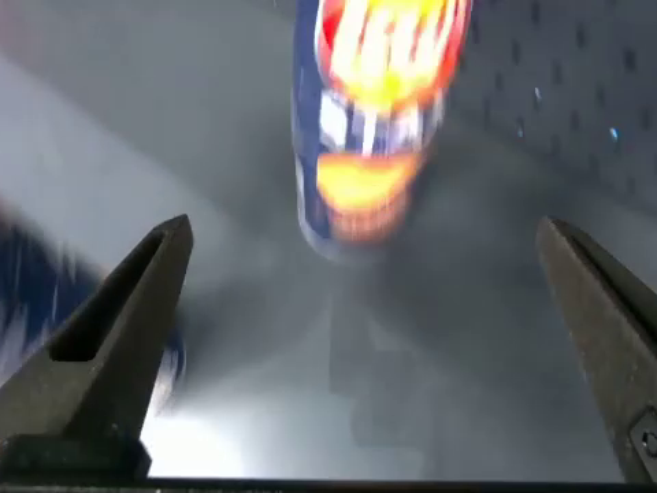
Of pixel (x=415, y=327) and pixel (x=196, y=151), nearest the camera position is pixel (x=415, y=327).
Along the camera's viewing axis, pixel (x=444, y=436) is 232 mm out.
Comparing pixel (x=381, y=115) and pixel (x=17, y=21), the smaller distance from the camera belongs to pixel (x=381, y=115).
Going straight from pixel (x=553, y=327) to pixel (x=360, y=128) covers 178 mm.
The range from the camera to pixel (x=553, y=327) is 256 mm.
